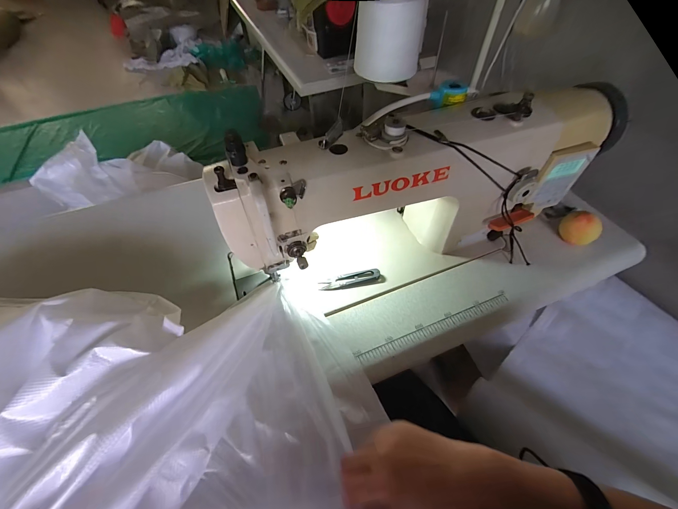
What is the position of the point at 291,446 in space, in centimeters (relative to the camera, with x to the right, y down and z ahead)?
(-5.7, 22.9, 34.8)

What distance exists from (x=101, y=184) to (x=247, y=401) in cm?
114.6

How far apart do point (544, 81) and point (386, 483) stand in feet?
3.46

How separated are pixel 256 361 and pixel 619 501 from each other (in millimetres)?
406

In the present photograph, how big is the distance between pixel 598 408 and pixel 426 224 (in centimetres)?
57.9

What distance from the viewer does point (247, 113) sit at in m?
2.31

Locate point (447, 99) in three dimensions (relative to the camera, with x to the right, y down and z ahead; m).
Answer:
(0.153, -0.218, 0.410)

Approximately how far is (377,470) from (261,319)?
0.736ft

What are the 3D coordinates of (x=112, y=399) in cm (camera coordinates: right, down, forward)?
(-21.0, 13.3, 26.9)

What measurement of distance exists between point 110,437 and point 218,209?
216 mm

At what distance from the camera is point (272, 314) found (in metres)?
0.43

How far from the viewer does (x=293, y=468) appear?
1.115 feet

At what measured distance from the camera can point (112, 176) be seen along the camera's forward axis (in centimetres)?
107.4

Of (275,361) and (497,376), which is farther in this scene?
(497,376)

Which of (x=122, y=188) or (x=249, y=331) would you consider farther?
(x=122, y=188)

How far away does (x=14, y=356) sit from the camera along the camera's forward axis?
0.31m

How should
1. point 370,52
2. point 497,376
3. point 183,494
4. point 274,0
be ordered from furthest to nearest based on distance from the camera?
point 274,0, point 370,52, point 497,376, point 183,494

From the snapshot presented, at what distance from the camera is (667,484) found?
0.46 m

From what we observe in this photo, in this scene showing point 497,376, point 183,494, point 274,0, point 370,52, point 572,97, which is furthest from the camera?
point 274,0

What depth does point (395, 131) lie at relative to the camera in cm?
33.1

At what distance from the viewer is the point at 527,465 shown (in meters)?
0.29

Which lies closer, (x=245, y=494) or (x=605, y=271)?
(x=245, y=494)

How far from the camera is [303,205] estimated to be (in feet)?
1.05
